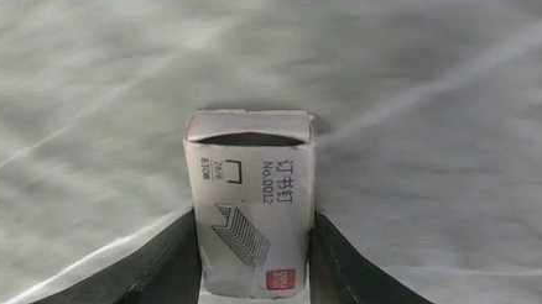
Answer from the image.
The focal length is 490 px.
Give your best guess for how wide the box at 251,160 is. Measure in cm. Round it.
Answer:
About 3cm, judging by the image.
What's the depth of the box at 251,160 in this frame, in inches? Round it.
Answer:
I'd say 5in.
